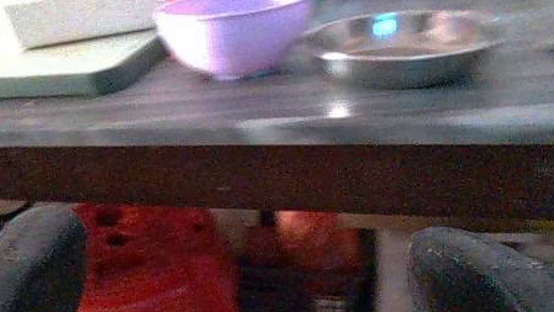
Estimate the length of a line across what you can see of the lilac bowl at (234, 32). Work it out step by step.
True size ~ 12.1 cm
Endpoints: (166, 44), (307, 20)
Size in pixels = sqrt((307 - 166)**2 + (44 - 20)**2) = 143 px
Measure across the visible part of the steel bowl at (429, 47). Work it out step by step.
True size ~ 13.5 cm
Endpoints: (312, 56), (498, 43)
Size in pixels = sqrt((498 - 312)**2 + (56 - 43)**2) = 186 px
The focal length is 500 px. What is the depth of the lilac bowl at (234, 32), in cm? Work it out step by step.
Distance = focal length * true size / size in pixels = 500 * 12.1 / 143 = 42.3 cm
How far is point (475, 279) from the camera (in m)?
0.081
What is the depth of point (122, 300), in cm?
64.4
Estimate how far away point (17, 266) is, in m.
0.073
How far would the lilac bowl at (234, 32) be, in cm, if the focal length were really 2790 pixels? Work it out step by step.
Distance = focal length * true size / size in pixels = 2790 * 12.1 / 143 = 236.1 cm
